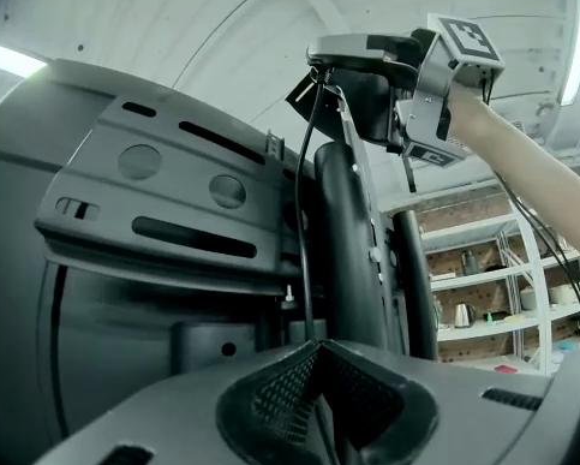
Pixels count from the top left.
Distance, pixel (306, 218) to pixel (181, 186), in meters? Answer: 0.113 meters
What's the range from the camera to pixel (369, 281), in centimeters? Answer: 12.8 centimeters
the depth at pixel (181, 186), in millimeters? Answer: 118 millimeters
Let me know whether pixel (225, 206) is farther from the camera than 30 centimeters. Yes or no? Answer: No
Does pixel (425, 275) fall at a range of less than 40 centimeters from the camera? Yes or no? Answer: Yes
